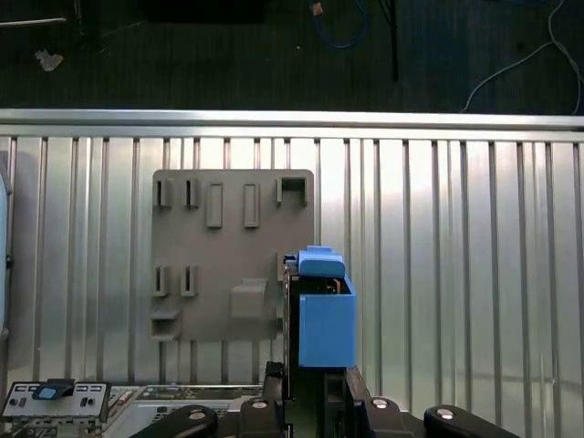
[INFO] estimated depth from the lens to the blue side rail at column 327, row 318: 12.3 centimeters
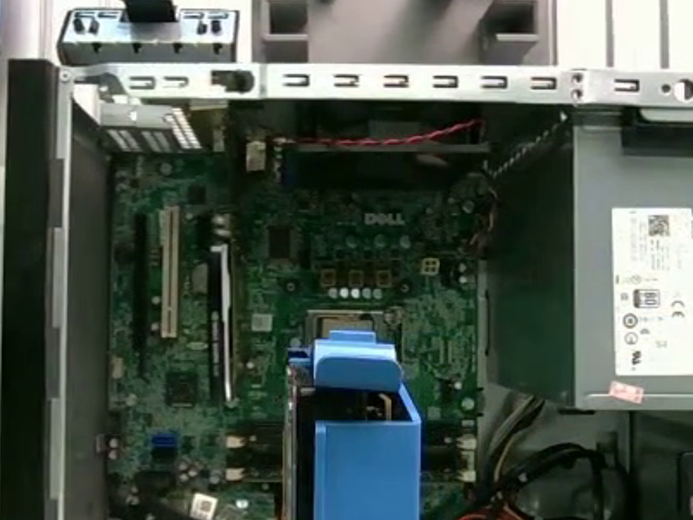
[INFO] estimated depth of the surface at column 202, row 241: 44.6 centimeters
